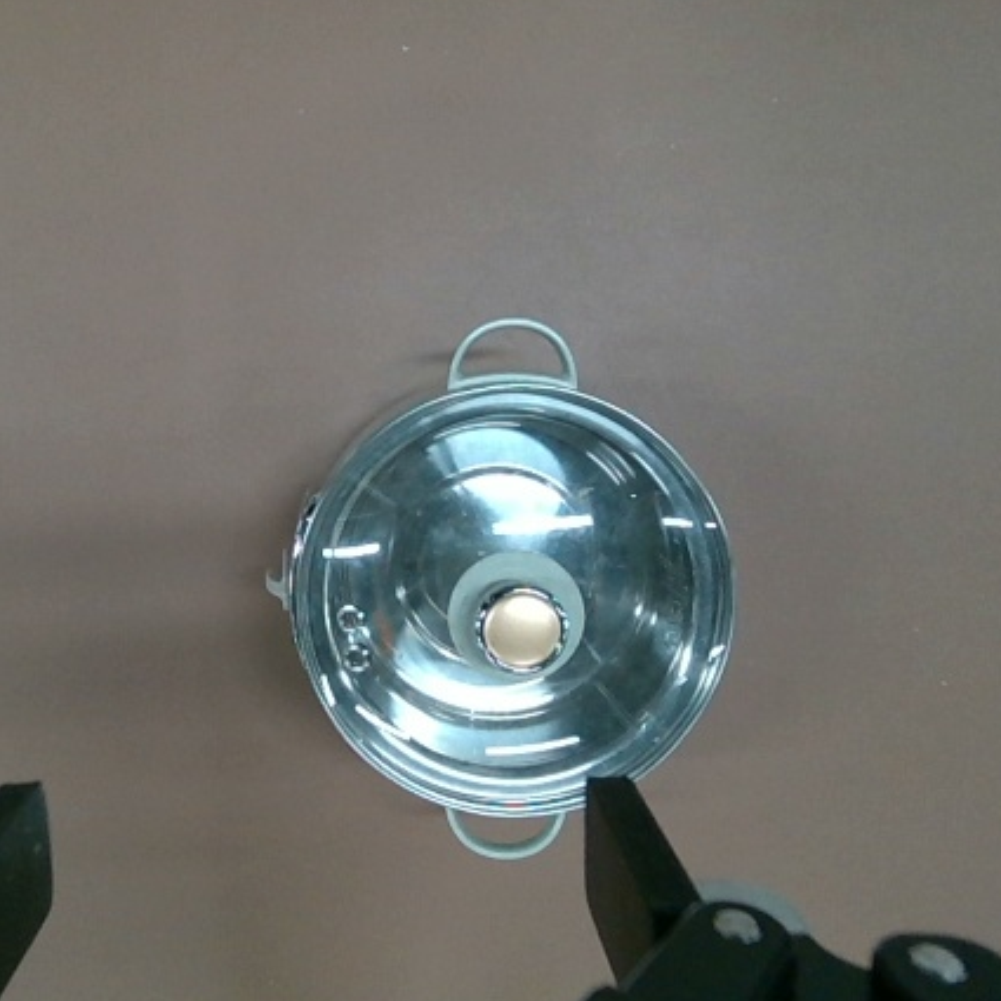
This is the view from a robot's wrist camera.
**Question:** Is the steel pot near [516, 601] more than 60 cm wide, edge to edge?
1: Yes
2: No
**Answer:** 2

